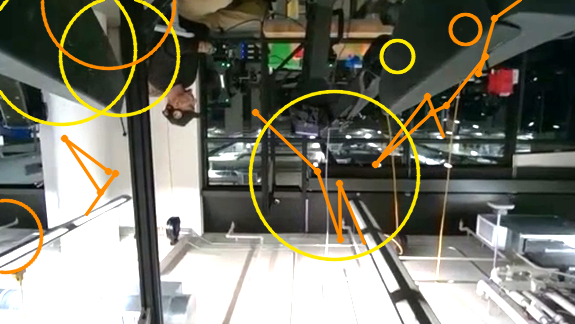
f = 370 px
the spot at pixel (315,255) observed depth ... 4.38 metres.
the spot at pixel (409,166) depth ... 4.91 metres.
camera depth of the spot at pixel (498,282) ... 3.70 metres.
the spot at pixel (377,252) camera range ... 2.90 metres.
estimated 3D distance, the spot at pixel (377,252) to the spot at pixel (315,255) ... 1.58 metres.
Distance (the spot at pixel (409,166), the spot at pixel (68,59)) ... 5.12 metres.
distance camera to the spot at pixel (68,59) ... 0.08 metres.
